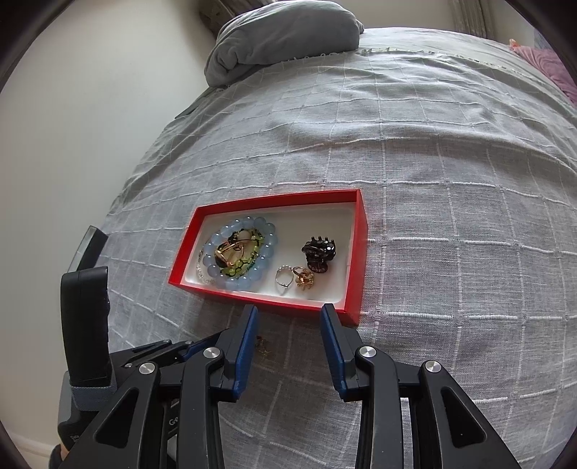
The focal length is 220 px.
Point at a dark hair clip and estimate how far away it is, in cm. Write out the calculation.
Pixel: (319, 251)
Opposite edges: (309, 268), (326, 237)
Size in pixels = √((326 − 309)² + (268 − 237)²) = 35 px
True size ≈ 2.6 cm
Distance = focal length × true size / size in pixels = 220 × 2.6 / 35 = 16.3 cm
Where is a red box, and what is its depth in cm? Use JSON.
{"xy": [333, 214], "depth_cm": 17.3}
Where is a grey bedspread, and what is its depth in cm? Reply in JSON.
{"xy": [455, 140], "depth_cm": 18.8}
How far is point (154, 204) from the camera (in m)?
0.420
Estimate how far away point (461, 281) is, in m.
0.147
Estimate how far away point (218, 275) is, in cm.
18.8
